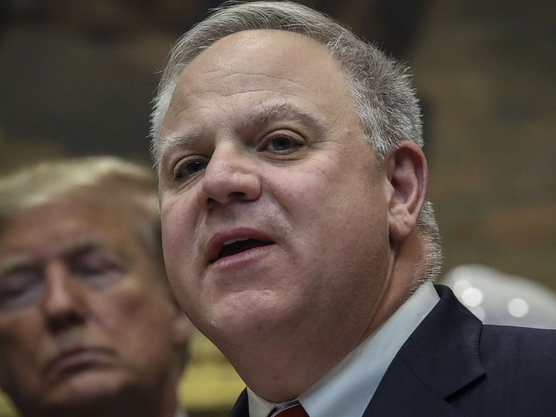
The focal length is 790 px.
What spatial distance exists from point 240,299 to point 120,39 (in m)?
4.16

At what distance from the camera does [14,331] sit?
4.46 meters

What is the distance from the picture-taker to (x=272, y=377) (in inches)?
94.0

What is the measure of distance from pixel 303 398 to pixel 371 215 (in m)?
0.59

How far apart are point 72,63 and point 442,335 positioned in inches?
169

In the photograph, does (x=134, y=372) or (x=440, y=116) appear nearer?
(x=134, y=372)

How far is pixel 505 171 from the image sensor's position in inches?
261

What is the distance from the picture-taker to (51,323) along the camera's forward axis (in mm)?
4359

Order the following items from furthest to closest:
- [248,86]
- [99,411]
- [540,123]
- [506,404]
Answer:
1. [540,123]
2. [99,411]
3. [248,86]
4. [506,404]

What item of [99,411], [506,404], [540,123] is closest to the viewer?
[506,404]

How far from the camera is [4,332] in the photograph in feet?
14.9

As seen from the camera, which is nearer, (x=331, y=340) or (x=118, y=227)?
(x=331, y=340)

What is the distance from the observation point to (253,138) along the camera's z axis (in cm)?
245

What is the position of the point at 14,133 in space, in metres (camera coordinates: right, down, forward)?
(-1.86, -0.53, 5.55)

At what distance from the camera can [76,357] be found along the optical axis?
14.2 ft

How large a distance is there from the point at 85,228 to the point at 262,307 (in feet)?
8.32

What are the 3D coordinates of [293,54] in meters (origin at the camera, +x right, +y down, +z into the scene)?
(0.05, -0.50, 2.57)

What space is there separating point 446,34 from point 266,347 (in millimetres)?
4906

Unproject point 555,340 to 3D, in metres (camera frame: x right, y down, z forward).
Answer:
(0.78, 0.37, 2.21)

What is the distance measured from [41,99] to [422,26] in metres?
3.11

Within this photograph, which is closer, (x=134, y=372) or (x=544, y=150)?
(x=134, y=372)

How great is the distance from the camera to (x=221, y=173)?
2.32 m

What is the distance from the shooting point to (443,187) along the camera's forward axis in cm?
660
